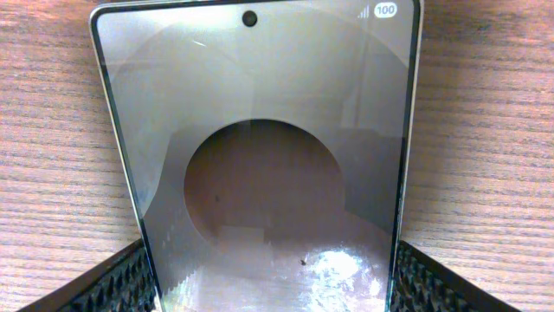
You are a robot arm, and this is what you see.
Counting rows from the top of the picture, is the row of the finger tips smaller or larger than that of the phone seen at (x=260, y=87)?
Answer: larger
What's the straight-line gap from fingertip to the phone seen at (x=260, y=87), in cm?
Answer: around 5.6cm
